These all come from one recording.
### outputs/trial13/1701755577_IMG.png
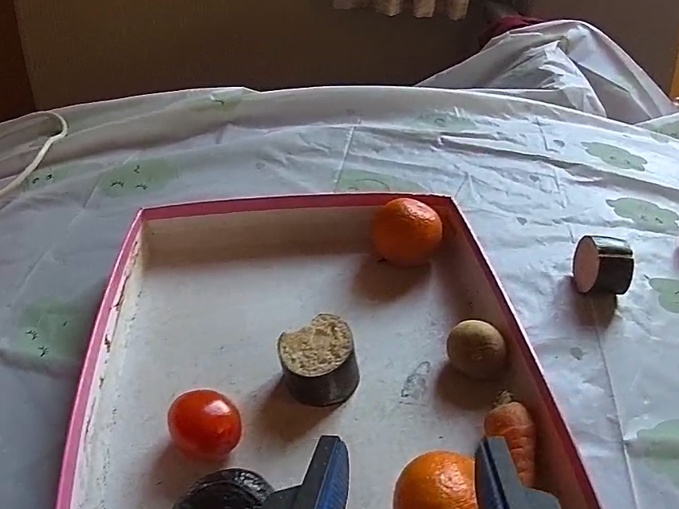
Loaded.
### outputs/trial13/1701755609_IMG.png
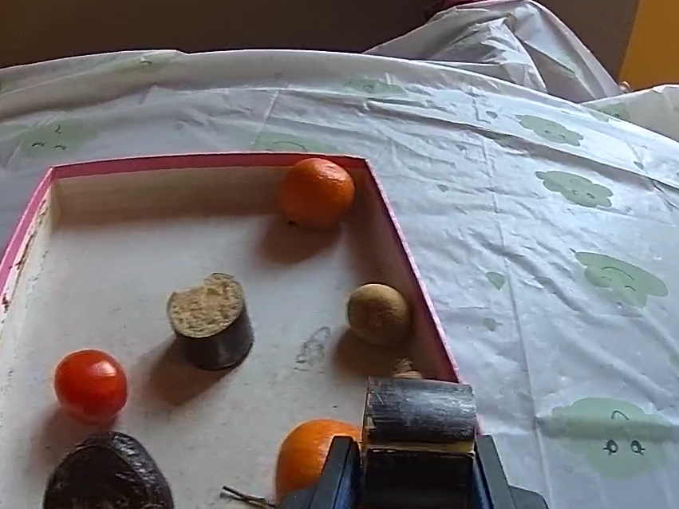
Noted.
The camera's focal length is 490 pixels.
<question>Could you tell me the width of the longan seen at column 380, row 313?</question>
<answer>2.8 cm</answer>
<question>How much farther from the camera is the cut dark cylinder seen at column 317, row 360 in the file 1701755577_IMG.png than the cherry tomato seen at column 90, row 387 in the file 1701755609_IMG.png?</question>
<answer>5.0 cm</answer>
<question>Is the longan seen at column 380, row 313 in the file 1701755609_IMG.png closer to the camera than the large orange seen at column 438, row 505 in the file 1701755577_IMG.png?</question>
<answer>no</answer>
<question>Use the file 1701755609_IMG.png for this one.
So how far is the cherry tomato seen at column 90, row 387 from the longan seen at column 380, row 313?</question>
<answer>11.8 cm</answer>
